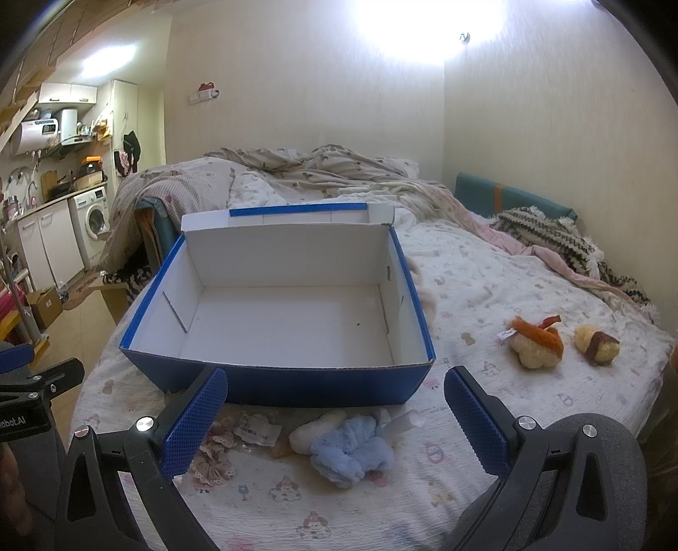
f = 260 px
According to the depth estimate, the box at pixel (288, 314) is 41.5 cm from the camera.
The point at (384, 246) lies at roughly 40.7 cm from the camera.
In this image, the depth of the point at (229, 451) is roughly 23.5 cm.
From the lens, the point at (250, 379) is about 23.7 cm away.
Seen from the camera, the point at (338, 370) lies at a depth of 21.9 cm.
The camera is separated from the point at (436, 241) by 86.9 cm.
